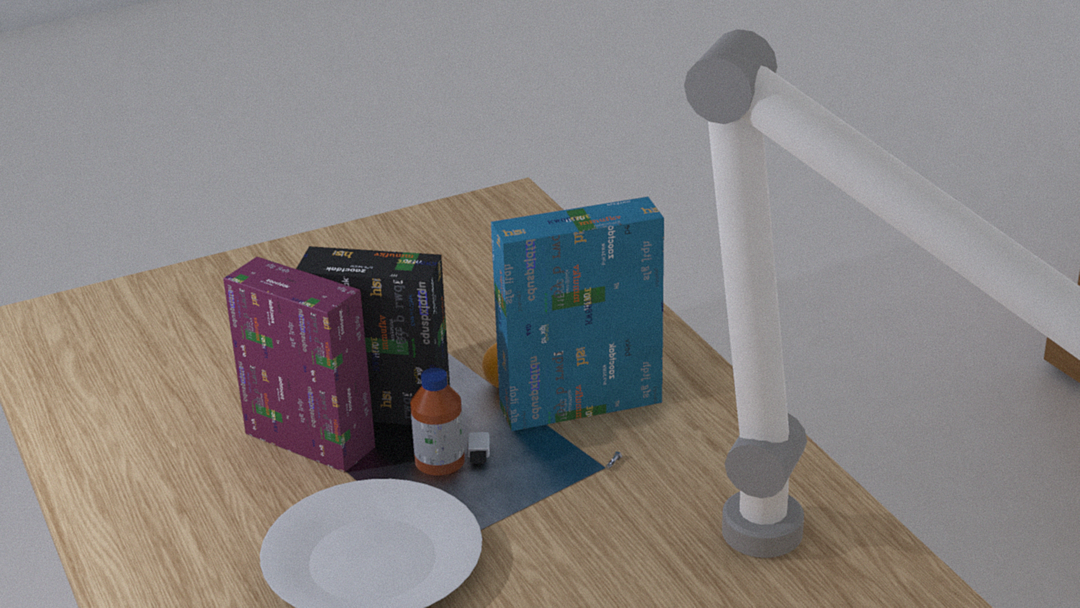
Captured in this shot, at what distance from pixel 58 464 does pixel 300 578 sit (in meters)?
0.40

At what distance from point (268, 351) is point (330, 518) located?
0.705 ft

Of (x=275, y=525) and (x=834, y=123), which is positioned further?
(x=275, y=525)

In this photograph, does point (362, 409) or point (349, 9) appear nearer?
point (362, 409)

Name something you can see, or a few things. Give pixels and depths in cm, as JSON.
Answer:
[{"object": "plug", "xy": [478, 447], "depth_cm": 207.2}, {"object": "plate", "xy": [371, 546], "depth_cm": 193.1}]

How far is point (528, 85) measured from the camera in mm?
4605

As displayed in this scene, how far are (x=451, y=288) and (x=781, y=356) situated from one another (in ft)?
2.38

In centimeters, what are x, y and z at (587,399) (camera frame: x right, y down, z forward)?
(5.9, 11.8, 212.8)

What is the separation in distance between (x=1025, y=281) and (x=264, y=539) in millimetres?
881

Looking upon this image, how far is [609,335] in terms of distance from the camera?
6.854ft

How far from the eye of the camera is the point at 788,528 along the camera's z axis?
1.89 metres

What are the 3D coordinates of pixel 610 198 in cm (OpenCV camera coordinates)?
(16.6, -24.7, 403.5)

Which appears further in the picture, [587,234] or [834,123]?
[587,234]

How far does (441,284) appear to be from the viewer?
2088 mm

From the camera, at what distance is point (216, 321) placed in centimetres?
236.6

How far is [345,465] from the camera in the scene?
2.06 m

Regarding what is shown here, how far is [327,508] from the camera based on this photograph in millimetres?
1977

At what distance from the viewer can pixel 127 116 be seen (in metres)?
4.51
